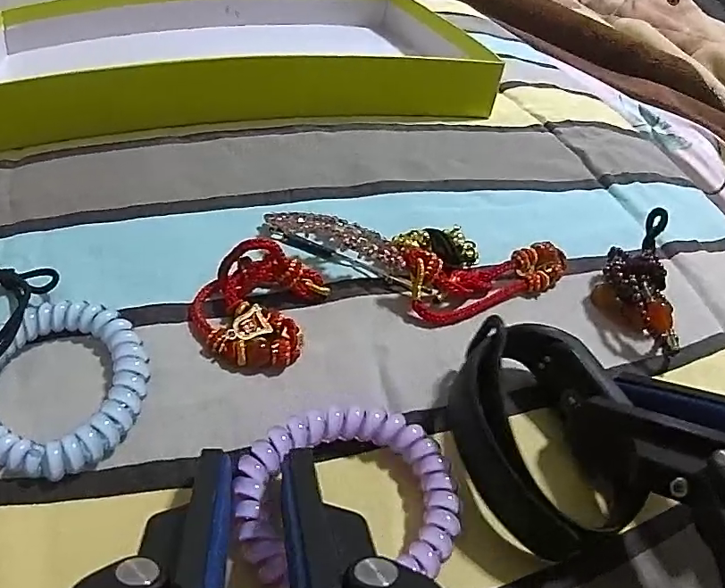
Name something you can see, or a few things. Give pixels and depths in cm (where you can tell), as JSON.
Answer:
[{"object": "light blue spiral tie", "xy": [53, 386]}, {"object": "lime-green open box", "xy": [222, 92], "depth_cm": 22.7}, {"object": "purple spiral hair tie", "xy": [414, 451]}]

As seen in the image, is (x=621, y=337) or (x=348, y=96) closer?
(x=621, y=337)

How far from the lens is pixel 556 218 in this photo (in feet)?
0.765

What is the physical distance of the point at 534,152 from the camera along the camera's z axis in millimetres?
274

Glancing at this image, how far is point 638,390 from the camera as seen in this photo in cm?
14.1

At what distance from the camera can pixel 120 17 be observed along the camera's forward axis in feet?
1.009

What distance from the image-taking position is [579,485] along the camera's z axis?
0.458ft

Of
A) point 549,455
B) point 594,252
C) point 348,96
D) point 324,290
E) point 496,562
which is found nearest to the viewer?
point 496,562

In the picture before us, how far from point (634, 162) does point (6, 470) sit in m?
0.329

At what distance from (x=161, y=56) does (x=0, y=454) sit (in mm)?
260

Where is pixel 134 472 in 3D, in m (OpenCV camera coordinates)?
(-0.054, 0.043, 0.118)

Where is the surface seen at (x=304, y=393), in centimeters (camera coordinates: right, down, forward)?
(-1.5, 2.7, 14.5)

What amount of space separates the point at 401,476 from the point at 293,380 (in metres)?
0.040

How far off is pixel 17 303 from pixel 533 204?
208 mm

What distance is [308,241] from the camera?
0.184m

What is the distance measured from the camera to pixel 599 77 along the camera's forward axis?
0.591 metres

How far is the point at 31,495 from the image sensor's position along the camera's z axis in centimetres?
10.7

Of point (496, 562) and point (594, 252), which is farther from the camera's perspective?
point (594, 252)
